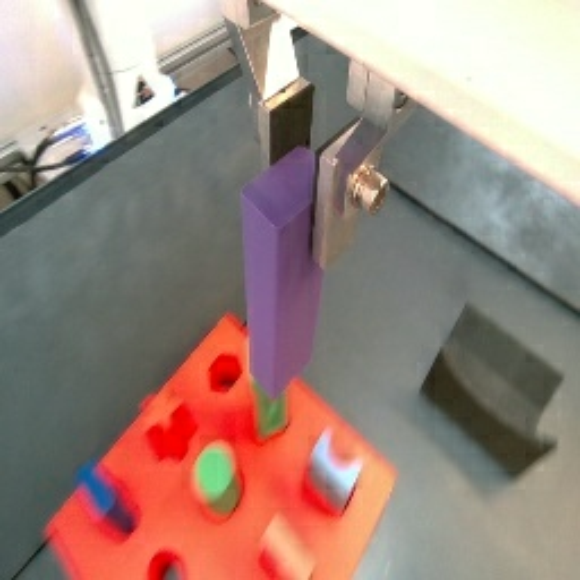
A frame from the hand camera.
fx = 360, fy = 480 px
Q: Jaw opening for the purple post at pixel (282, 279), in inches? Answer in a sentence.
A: A grasp on the purple post at pixel (282, 279) requires a jaw opening of about 1.3 in.
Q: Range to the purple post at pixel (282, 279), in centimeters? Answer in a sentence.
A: The depth of the purple post at pixel (282, 279) is 14.5 cm.
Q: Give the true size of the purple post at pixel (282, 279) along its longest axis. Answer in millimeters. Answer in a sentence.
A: The object referred to as the purple post at pixel (282, 279) is roughly 102 mm long.
